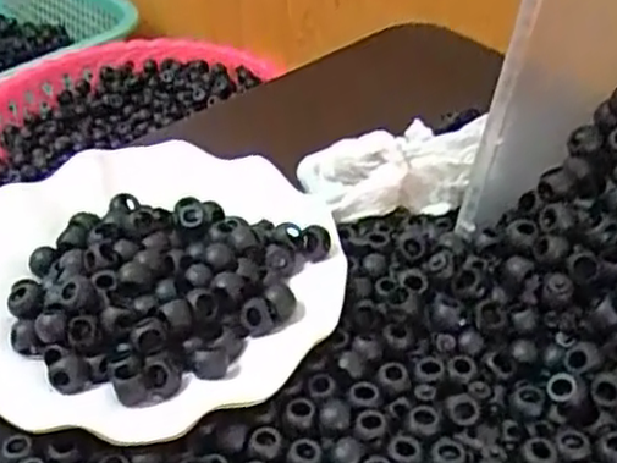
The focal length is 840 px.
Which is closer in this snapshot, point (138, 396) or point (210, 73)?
point (138, 396)

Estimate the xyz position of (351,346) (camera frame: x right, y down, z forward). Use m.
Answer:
(0.018, 0.049, 0.353)

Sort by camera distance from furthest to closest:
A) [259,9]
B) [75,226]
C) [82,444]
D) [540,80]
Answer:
[259,9], [75,226], [540,80], [82,444]

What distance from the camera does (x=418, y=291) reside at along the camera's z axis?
36.5 centimetres

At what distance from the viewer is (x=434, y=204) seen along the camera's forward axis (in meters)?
0.43

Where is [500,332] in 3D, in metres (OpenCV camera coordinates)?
(0.080, 0.043, 0.354)

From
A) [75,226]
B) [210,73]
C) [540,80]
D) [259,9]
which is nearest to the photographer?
[540,80]

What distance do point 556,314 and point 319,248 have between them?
0.11m

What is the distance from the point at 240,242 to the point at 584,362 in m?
0.15

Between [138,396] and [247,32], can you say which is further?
[247,32]

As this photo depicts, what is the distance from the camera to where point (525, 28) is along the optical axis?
33.2 cm

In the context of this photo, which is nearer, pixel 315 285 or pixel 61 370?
pixel 61 370

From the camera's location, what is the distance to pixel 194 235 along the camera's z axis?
389mm

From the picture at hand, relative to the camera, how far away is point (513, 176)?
0.38m

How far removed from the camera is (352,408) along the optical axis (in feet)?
1.08

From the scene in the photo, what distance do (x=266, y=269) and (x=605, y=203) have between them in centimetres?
14.7

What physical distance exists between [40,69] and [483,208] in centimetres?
55.4

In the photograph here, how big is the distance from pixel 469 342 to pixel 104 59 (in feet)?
1.94

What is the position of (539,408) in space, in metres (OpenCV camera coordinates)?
(0.090, 0.070, 0.331)

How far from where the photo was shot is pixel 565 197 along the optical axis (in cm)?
36.7

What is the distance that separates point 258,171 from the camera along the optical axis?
16.76 inches

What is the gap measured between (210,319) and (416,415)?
9.3 centimetres

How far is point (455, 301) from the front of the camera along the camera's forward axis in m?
0.36
